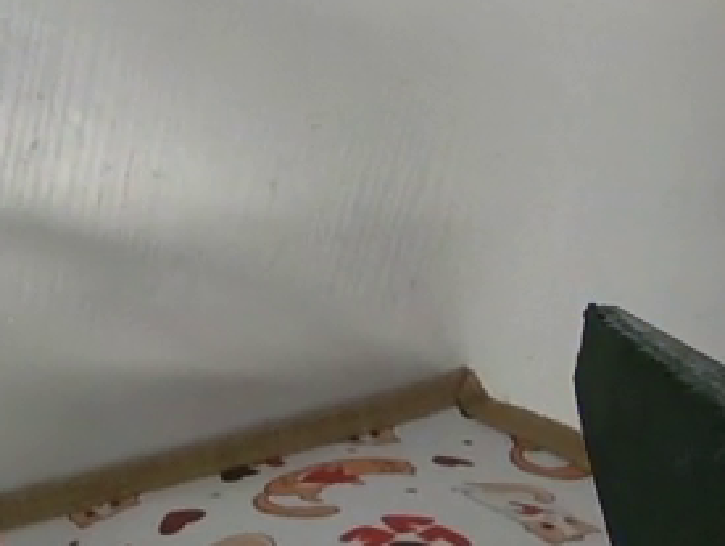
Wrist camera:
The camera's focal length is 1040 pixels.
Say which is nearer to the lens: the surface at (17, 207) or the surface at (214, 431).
the surface at (17, 207)
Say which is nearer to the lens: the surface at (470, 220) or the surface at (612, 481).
the surface at (612, 481)
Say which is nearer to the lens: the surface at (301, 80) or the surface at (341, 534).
the surface at (341, 534)
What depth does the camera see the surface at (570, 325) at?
about 47.2 centimeters
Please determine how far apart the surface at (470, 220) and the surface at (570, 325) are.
about 8.1 centimeters
